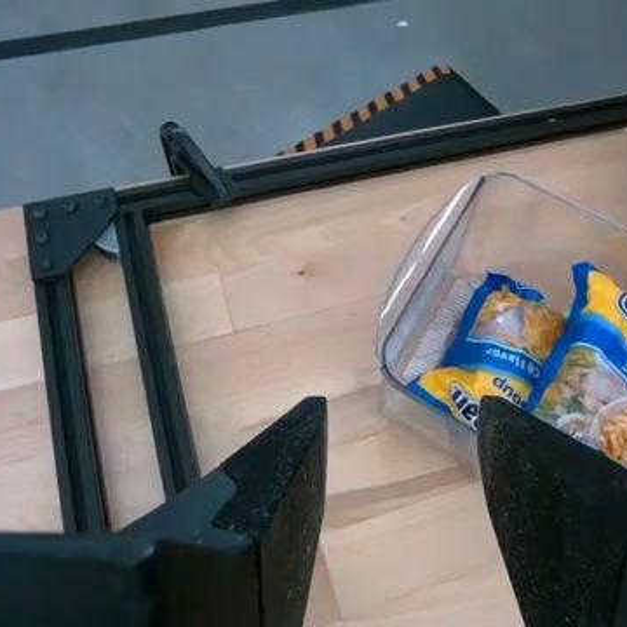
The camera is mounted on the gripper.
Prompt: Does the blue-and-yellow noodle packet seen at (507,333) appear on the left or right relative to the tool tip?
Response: right

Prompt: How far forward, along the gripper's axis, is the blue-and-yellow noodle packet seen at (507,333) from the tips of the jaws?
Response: around 22.3 centimeters

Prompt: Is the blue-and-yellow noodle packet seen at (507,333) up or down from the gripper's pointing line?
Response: down

